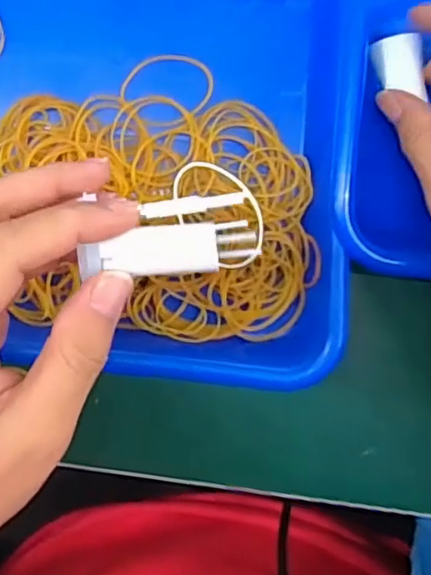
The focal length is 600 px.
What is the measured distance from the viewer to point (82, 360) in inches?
8.89

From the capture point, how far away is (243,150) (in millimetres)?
322

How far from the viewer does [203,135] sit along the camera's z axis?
0.318m

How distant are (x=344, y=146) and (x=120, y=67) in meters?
0.132

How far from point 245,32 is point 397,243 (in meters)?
0.139

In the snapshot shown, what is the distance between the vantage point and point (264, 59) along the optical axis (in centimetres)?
32.9

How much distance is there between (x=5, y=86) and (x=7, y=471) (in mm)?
201

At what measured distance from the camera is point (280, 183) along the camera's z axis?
0.325m

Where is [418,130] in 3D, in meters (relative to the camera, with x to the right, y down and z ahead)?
(0.099, -0.079, 0.303)

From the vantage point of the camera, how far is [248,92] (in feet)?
1.095

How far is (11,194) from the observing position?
0.753 feet

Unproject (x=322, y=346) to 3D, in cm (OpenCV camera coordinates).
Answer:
(5.0, 2.5, 32.2)

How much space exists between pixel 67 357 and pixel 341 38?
20.9 cm

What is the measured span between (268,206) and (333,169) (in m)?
0.038

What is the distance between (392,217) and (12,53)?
0.221m

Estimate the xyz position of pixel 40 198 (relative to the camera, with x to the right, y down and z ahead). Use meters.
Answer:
(-0.071, -0.036, 0.235)

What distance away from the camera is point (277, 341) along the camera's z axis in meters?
0.334

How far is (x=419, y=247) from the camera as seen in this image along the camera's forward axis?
31.1 centimetres
